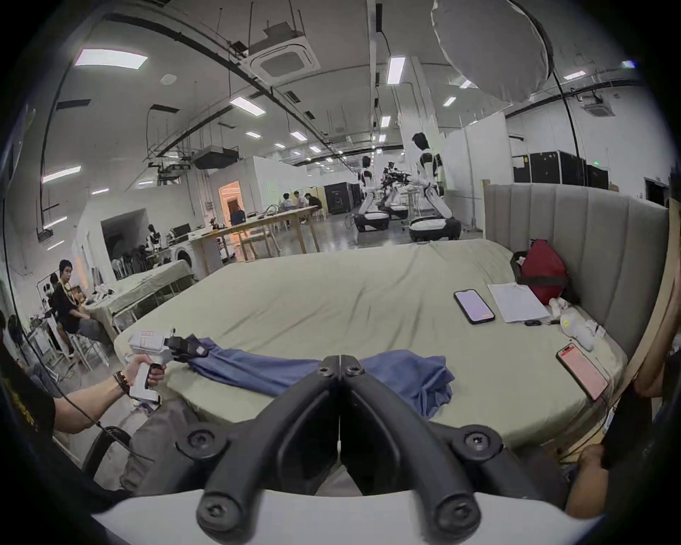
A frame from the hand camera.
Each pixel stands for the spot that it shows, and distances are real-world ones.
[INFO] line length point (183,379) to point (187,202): 848.5 cm
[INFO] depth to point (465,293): 56.4 cm
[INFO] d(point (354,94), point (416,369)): 869.8 cm
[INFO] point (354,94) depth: 563.5 cm
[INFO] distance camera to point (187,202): 604.8 cm
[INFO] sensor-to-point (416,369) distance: 31.2 cm
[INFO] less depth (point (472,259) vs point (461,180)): Point (472,259)
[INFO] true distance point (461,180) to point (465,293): 342.2 cm
